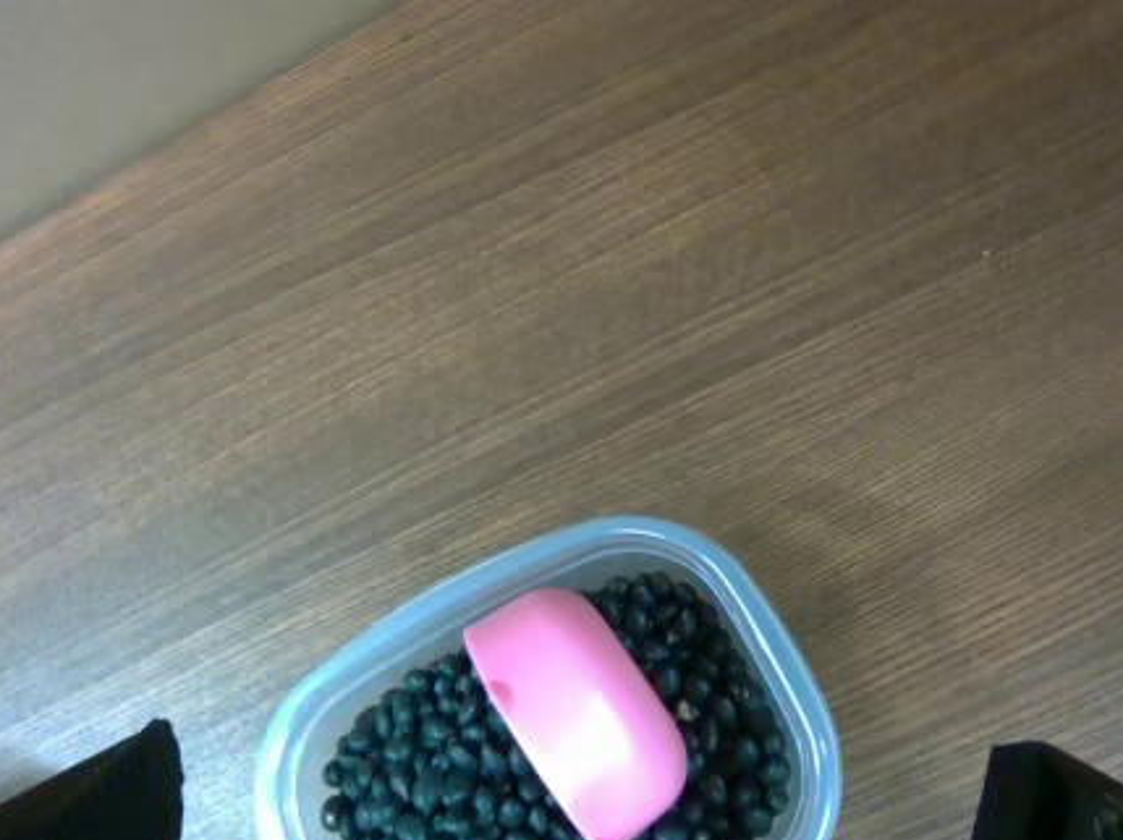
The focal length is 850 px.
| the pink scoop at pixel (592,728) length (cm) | 7 |
